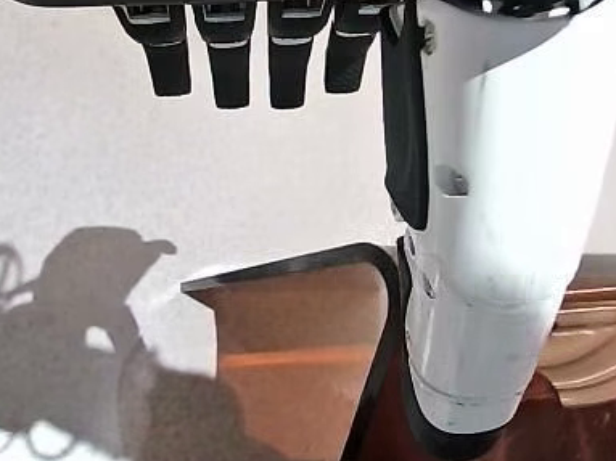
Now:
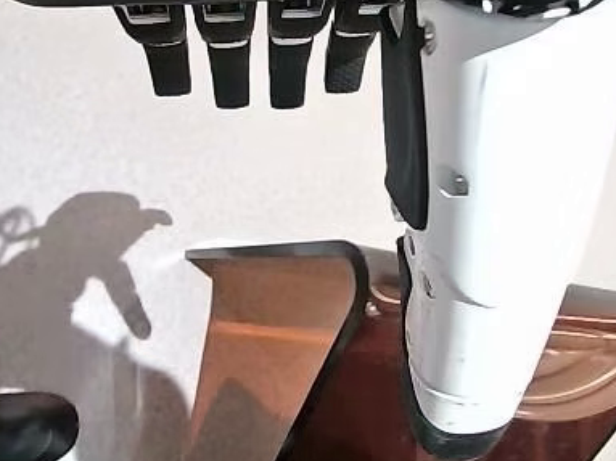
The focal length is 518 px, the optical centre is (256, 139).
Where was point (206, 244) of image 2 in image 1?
[202, 274]
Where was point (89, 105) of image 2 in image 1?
[55, 142]
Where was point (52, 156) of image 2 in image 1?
[21, 203]
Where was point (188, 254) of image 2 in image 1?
[184, 287]
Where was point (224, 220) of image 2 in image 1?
[217, 245]
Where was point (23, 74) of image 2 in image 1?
out of view
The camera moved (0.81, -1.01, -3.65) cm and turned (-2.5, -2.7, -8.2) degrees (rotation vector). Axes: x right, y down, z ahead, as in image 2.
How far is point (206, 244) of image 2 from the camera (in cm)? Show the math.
In image 1: (202, 274)
Lens distortion: small
Without the rotation = (202, 274) rotated by (2.5, 2.7, 8.2) degrees = (210, 242)
Parallax in x = 210 − 206 = 4 px, too small to triangulate
Depth by eye ≈ 60.3 cm
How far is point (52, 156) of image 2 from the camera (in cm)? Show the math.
In image 1: (21, 203)
Lens distortion: small
Without the rotation = (21, 203) rotated by (2.5, 2.7, 8.2) degrees = (45, 148)
Parallax in y = 148 − 156 = -8 px, too small to triangulate
Depth by eye ≈ 56.5 cm
